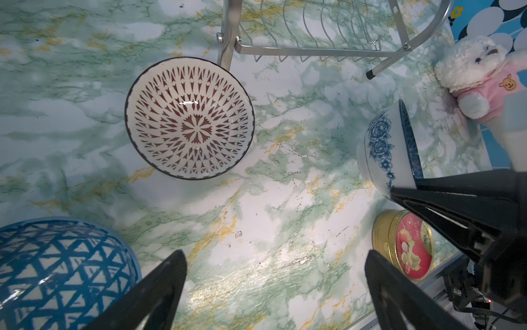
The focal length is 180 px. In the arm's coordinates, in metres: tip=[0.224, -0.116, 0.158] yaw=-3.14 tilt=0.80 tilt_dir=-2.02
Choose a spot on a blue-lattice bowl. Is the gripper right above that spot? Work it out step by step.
Blue-lattice bowl: pixel (70, 268)
Going straight down, the gripper lands at: (223, 226)
Offset right in the picture ≈ -0.131 m
Offset up in the picture ≈ -0.026 m
Picture right, in the arm's axes = (cos(yaw), sin(yaw)) = (cos(-3.14), sin(-3.14)) = (-1.000, -0.002)
Picture up, in the arm's axes = (-sin(yaw), cos(yaw)) = (0.002, -1.000)
Move = offset right * picture right + offset up * picture up = -0.131 * (-1.000, -0.002) + (-0.026) * (0.002, -1.000) = (0.131, 0.026) m
Target = tip + move = (0.224, -0.116) + (0.131, 0.026) = (0.355, -0.090) m
Length of the move = sqrt(0.131^2 + 0.026^2) = 0.134 m
Lined up (within 0.02 m)? 0.134 >= 0.02, so no
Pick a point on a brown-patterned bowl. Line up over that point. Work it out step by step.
Brown-patterned bowl: pixel (189, 113)
Going straight down, the gripper lands at: (223, 226)
Offset right in the picture ≈ -0.049 m
Offset up in the picture ≈ 0.123 m
Picture right, in the arm's axes = (cos(yaw), sin(yaw)) = (cos(-3.14), sin(-3.14)) = (-1.000, -0.002)
Picture up, in the arm's axes = (-sin(yaw), cos(yaw)) = (0.002, -1.000)
Move = offset right * picture right + offset up * picture up = -0.049 * (-1.000, -0.002) + 0.123 * (0.002, -1.000) = (0.049, -0.123) m
Target = tip + move = (0.224, -0.116) + (0.049, -0.123) = (0.273, -0.239) m
Length of the move = sqrt(0.049^2 + (-0.123)^2) = 0.132 m
Lined up to begin with (within 0.02 m)? 0.132 >= 0.02, so no
